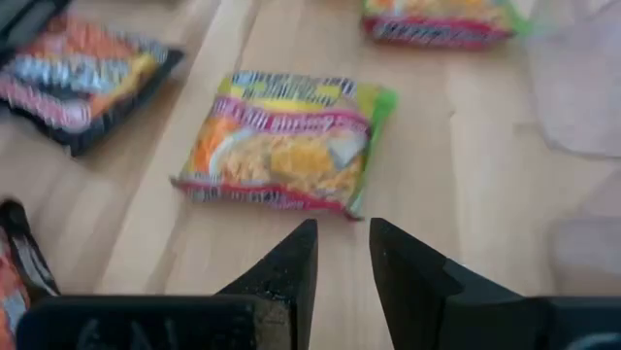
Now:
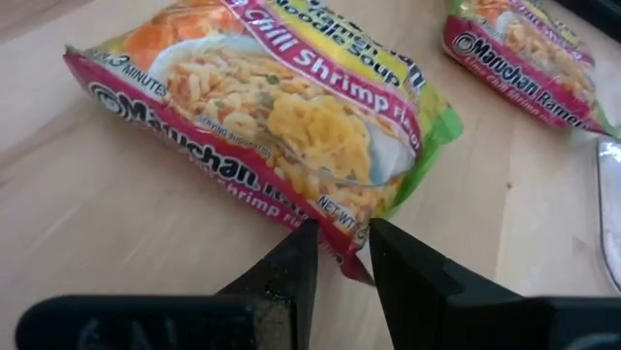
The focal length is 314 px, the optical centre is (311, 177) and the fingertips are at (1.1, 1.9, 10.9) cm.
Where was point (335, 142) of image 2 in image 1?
[309, 159]
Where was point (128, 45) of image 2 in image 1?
[194, 163]
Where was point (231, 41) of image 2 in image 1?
[238, 135]
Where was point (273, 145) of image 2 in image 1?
[280, 176]
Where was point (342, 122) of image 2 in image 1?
[309, 147]
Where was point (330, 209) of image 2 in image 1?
[322, 192]
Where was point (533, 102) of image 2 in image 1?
[451, 40]
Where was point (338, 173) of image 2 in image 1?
[317, 174]
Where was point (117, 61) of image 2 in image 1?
[194, 174]
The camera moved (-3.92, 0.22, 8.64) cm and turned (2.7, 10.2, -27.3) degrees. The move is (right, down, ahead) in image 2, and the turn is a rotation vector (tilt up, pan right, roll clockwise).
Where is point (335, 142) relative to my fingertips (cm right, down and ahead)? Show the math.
Match in image 1: (309, 159)
Lens distortion: small
Without the rotation = (309, 159) rotated by (-2.7, -10.2, 27.3) degrees = (260, 161)
Disparity in x = 260 - 335 = -75 px
Pixels from centre = 260 - 311 = -51 px
Depth = (focal length * move right - pixels from centre * move ahead) / disparity = (314 * (-3.92) - (-51) * 8.64) / (-75) = (-1230.88 - (-440.64)) / (-75) = -790.24 / (-75) = 10.5 cm
Right of the camera = (x - centre x) * depth / focal length = (335 - 311) * 10.5 / 314 = 0.8 cm
Down from the camera = (y - centre y) * depth / focal length = (142 - 177) * 10.5 / 314 = -1.2 cm
Offset = (right, down, depth) - fingertips = (0.8, -1.2, 10.5) - (1.1, 1.9, 10.9) = (-0.3, -3.1, -0.4) cm
Between the fingers? no
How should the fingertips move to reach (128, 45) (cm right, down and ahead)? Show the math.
Match in image 1: (194, 163)
Lens distortion: small
Without the rotation = (194, 163) rotated by (-2.7, -10.2, 27.3) degrees = (146, 107)
Disparity in y = 107 - 45 = 62 px
Pixels from centre = 107 - 177 = -70 px
Depth = (focal length * move down - pixels from centre * move ahead) / disparity = (314 * 0.22 - (-70) * 8.64) / 62 = (69.08 - (-604.8)) / 62 = 673.88 / 62 = 10.9 cm
Right of the camera = (x - centre x) * depth / focal length = (128 - 311) * 10.9 / 314 = -6.4 cm
Down from the camera = (y - centre y) * depth / focal length = (45 - 177) * 10.9 / 314 = -4.6 cm
Offset = (right, down, depth) - fingertips = (-6.4, -4.6, 10.9) - (1.1, 1.9, 10.9) = (-7.5, -6.5, 0.0) cm
Between the fingers? no
